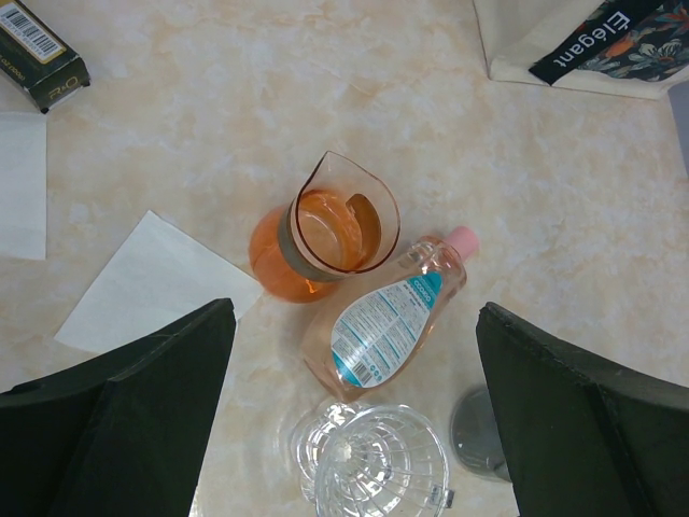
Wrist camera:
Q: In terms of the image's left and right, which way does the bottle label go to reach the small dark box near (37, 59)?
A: Left.
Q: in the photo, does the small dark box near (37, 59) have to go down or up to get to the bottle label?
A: Down.
